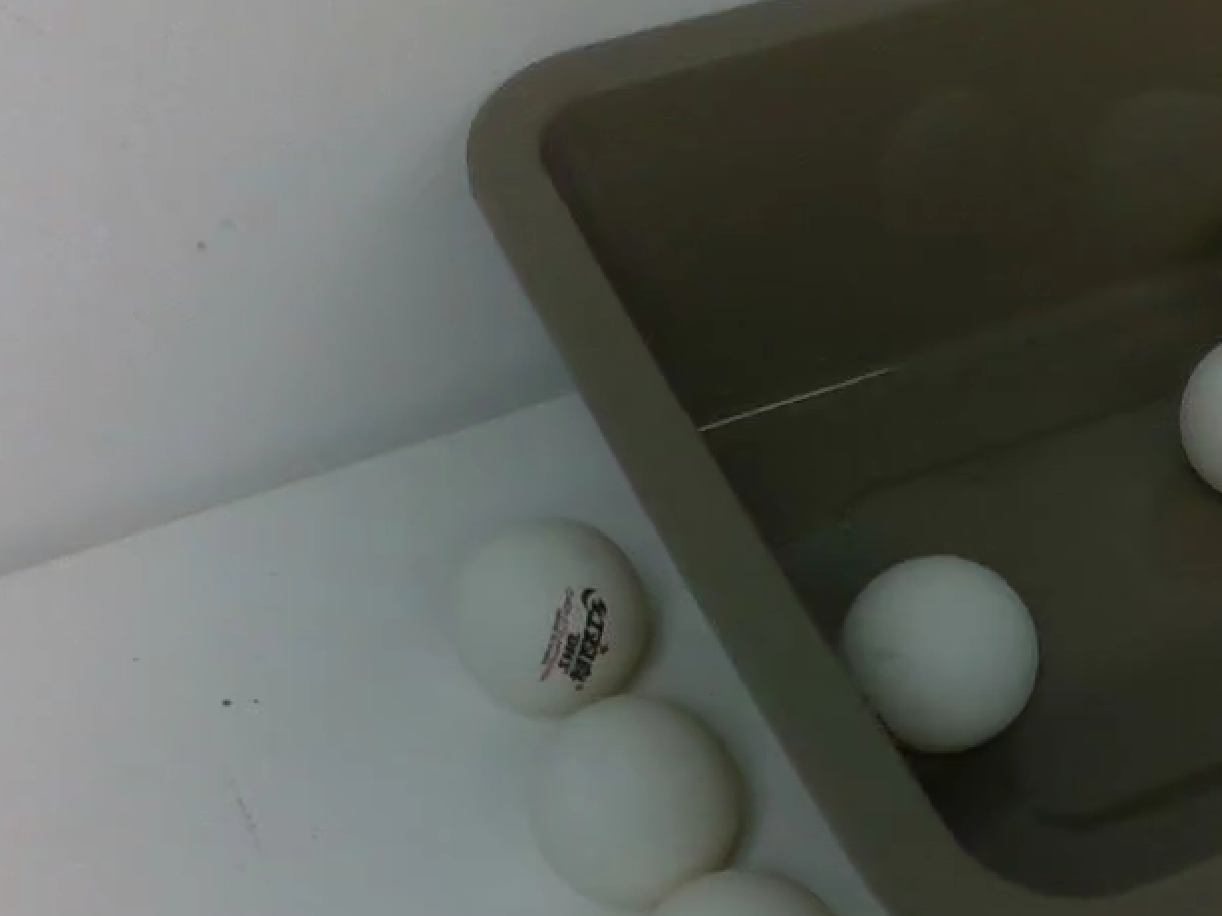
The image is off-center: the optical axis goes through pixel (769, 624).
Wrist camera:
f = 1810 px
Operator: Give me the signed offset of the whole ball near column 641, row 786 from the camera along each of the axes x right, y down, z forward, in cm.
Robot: (-2.3, 2.9, 32.4)
